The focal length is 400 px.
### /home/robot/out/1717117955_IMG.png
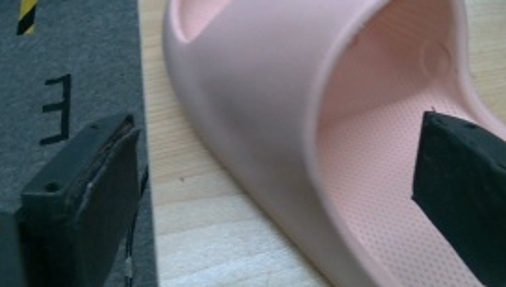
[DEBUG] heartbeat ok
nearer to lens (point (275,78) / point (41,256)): Point (41,256).
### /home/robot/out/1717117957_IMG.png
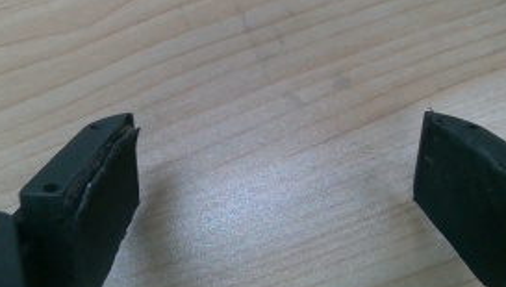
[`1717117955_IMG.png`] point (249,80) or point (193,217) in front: Point (249,80).
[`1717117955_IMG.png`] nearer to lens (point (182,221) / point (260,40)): Point (260,40).
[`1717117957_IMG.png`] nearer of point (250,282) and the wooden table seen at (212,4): Point (250,282).
